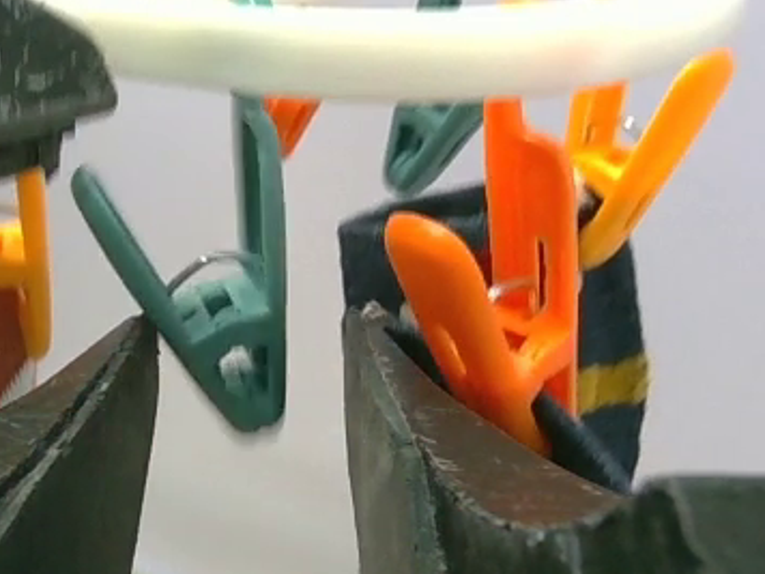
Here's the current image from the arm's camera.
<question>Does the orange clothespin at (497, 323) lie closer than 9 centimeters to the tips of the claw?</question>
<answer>Yes.</answer>
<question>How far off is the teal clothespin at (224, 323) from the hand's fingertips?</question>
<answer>15 millimeters.</answer>
